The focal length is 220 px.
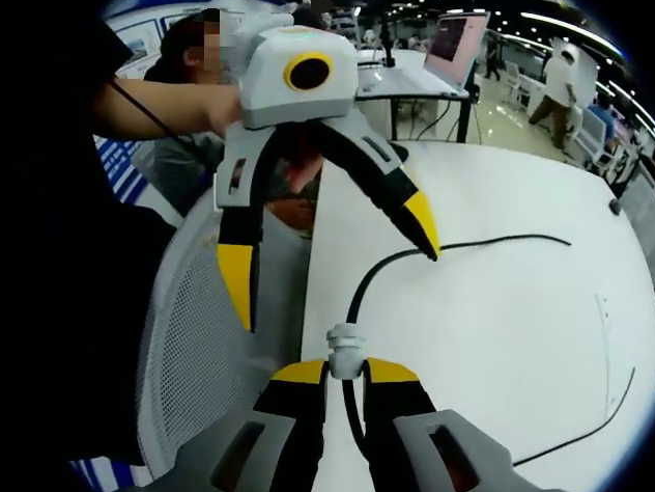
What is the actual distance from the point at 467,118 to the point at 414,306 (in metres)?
0.619

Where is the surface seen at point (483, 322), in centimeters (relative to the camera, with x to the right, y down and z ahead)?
(21.1, 10.2, 23.0)

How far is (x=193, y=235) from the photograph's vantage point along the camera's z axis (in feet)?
0.748

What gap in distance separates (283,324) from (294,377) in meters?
0.229

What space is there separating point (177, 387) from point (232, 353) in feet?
0.299

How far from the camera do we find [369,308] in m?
0.279

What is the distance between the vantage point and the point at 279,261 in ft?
1.072

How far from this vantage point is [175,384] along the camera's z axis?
150mm

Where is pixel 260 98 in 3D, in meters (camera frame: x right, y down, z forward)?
(-0.039, -0.084, 0.100)

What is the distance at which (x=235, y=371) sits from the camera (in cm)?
22.6

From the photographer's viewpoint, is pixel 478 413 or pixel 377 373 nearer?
pixel 377 373

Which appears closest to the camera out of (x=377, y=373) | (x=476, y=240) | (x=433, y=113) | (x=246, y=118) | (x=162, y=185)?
(x=377, y=373)

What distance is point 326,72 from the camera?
0.312 feet

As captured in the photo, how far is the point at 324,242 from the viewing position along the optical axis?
35.5 centimetres

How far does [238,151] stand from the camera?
0.123 m

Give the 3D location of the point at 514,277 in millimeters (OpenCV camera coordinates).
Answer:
(293, 47, 249)

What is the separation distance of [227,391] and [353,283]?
224 millimetres

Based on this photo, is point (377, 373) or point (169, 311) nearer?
point (377, 373)

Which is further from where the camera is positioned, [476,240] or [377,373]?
[476,240]

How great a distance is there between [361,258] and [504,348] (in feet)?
0.832

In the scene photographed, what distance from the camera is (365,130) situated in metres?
0.145

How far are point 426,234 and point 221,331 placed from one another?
24.6 cm

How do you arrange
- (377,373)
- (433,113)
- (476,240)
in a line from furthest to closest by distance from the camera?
(433,113)
(476,240)
(377,373)
